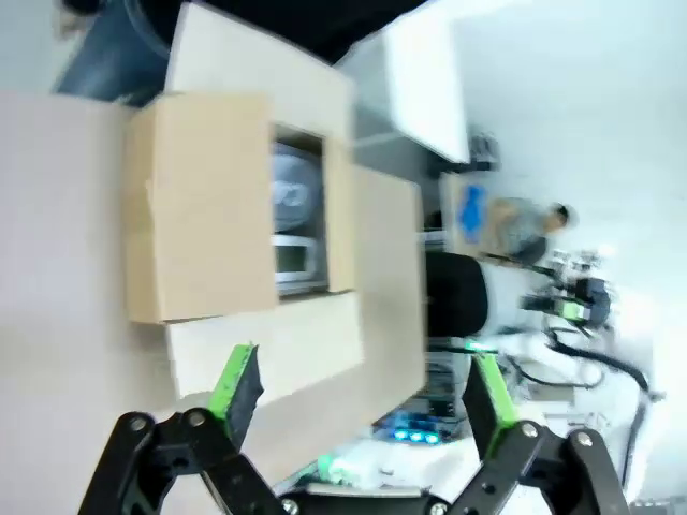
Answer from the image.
Query: What's the depth to the point at (68, 426)? In m, please.
Result: 0.34
Query: Is the point at (523, 82) more distant from the camera than 0.98 meters? Reply YES or NO.
Result: YES
Query: Need to know if the point at (498, 171) is further from the camera than the point at (186, 359). Reply YES or NO.
Result: YES
Query: The point at (409, 159) or the point at (565, 60): which one is farther away from the camera?
Result: point at (409, 159)
Query: i need the depth for the point at (120, 403)
In m, please.
Result: 0.41
